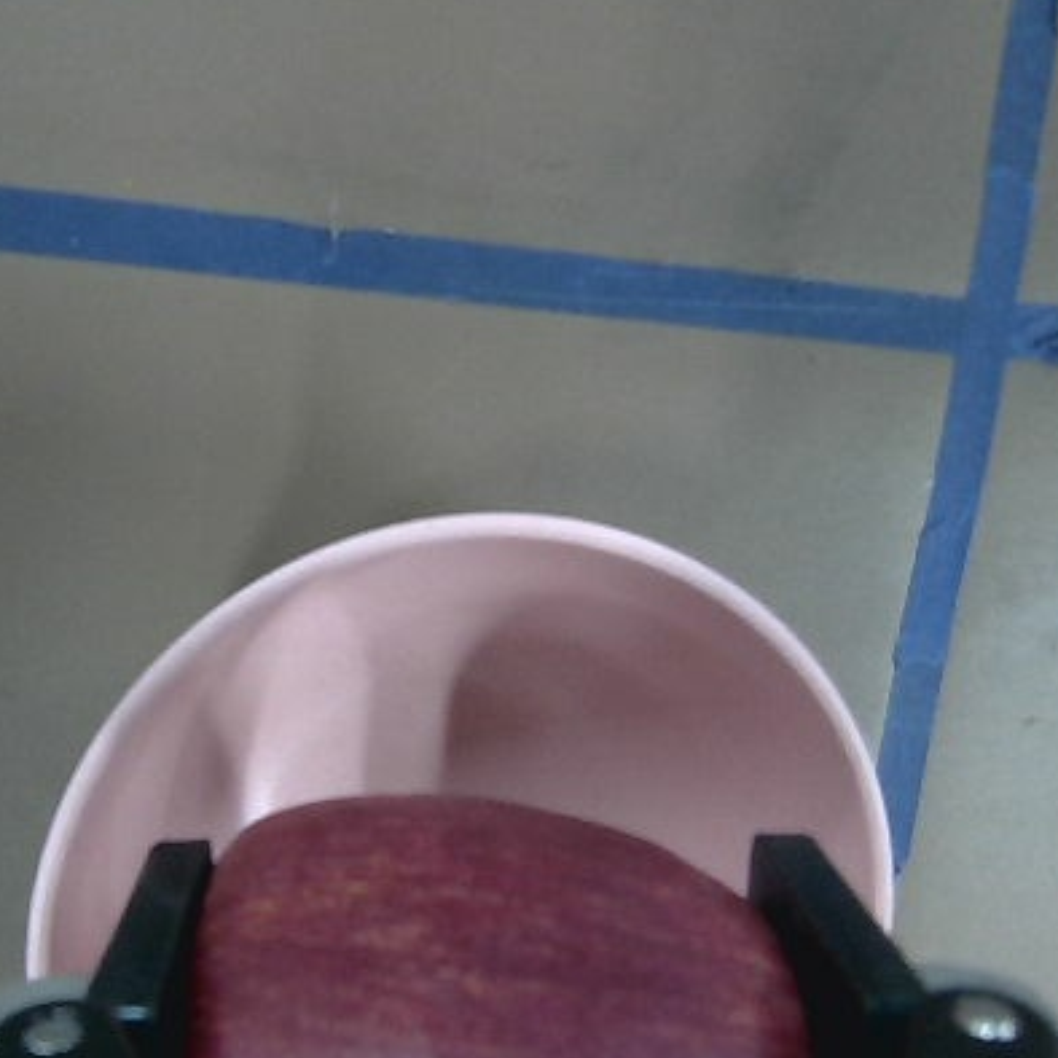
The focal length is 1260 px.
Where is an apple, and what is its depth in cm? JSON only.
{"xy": [490, 1024], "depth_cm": 12.5}
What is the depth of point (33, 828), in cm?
21.6
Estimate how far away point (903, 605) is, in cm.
23.2
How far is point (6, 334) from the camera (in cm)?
20.0
